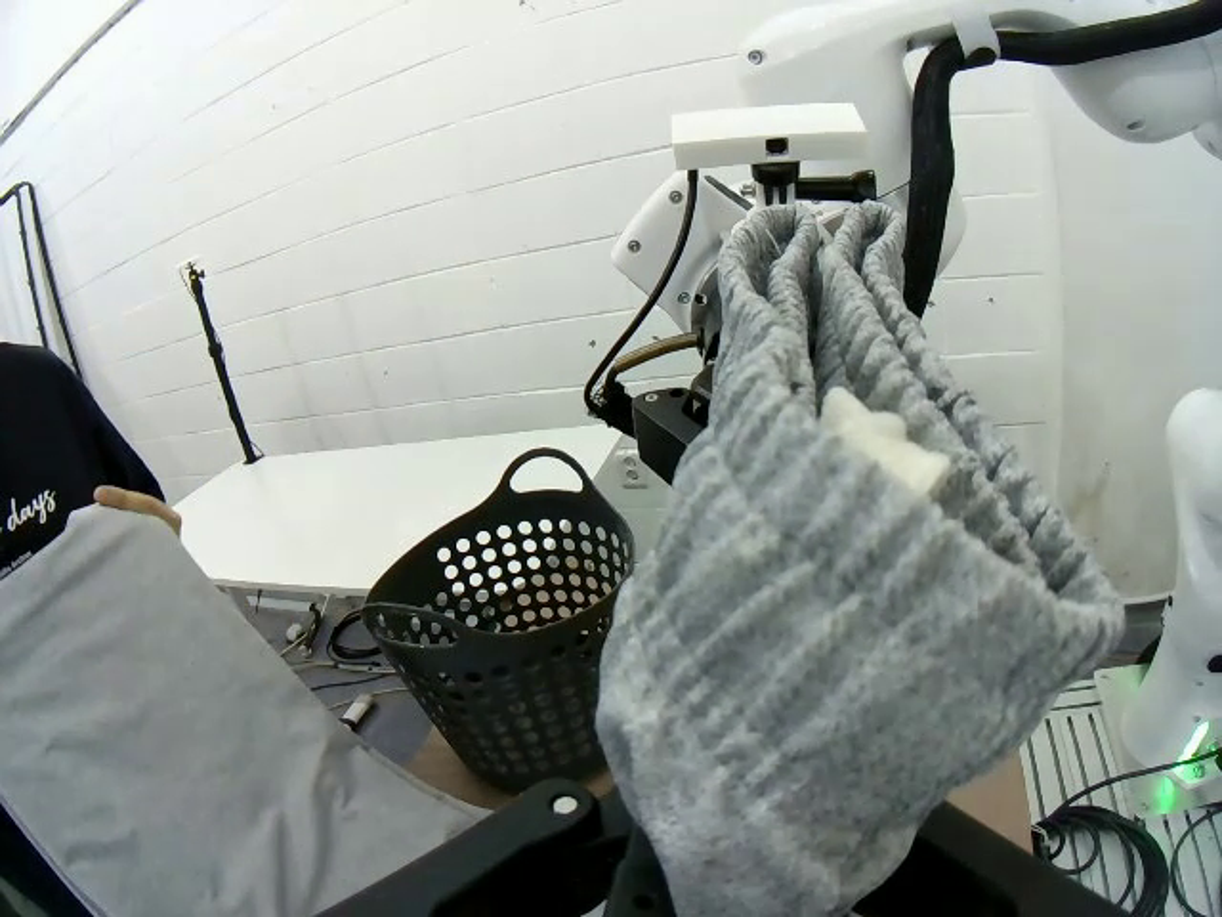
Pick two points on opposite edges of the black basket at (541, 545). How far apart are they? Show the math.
Real span ≈ 22.5 cm
Opposite edges: (430, 717), (632, 554)
Span in pixels = sqrt((632 - 430)^2 + (717 - 554)^2) = 260 px
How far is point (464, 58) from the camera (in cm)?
163.3
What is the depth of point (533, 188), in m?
1.743
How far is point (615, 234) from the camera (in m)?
1.734
